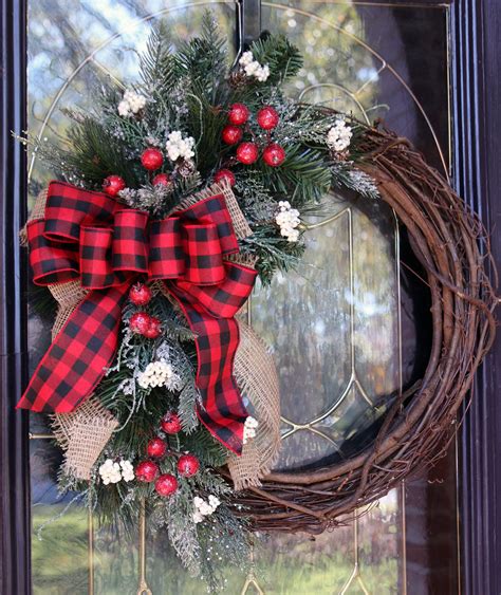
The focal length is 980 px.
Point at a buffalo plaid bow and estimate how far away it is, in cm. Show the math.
Position in the image: (109, 279)
Edges: (33, 220), (246, 412)
Size in the image = √((246 - 33)² + (412 - 220)²) = 287 px
Real size ≈ 29.0 cm
Depth = focal length × real size / size in the image = 980 × 29.0 / 287 = 99.0 cm
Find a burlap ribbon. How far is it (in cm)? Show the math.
Position in the image: (247, 376)
Edges: (53, 336), (277, 404)
Size in the image = √((277 - 53)² + (404 - 336)²) = 234 px
Real size ≈ 24.9 cm
Depth = focal length × real size / size in the image = 980 × 24.9 / 234 = 104.3 cm
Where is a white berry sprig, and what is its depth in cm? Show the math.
Position in the image: (288, 221)
Edges: (282, 201), (293, 241)
Size in the image = √((293 - 282)² + (241 - 201)²) = 41 px
Real size ≈ 4.2 cm
Depth = focal length × real size / size in the image = 980 × 4.2 / 41 = 100.4 cm
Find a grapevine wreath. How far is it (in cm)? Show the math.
Position in the image: (191, 281)
Edges: (208, 15), (217, 586)
Size in the image = √((217 - 208)² + (586 - 15)²) = 571 px
Real size ≈ 60.2 cm
Depth = focal length × real size / size in the image = 980 × 60.2 / 571 = 103.3 cm
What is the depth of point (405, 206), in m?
1.158
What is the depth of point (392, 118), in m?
1.231
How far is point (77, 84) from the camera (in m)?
1.144
